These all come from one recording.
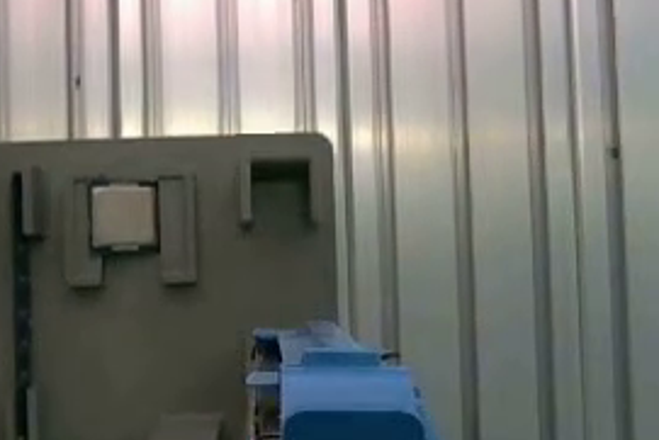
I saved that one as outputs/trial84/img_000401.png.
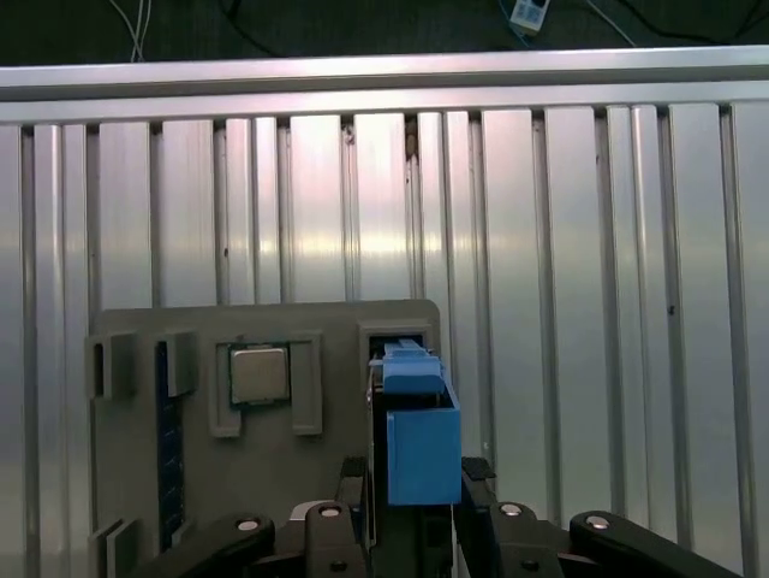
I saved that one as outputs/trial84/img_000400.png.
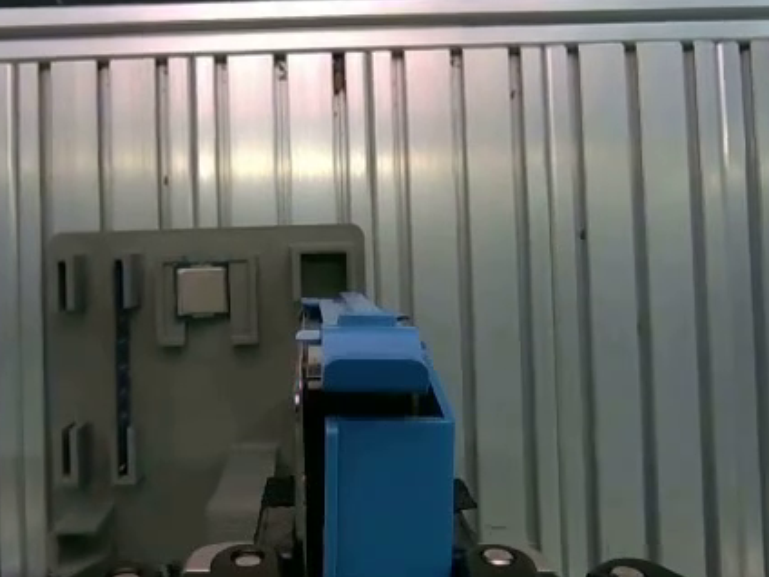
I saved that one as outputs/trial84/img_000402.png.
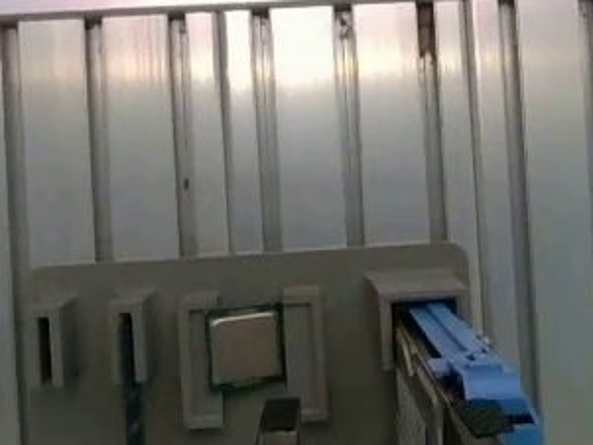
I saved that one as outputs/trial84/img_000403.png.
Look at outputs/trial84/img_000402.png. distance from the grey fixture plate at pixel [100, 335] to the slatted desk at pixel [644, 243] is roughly 37.0 cm
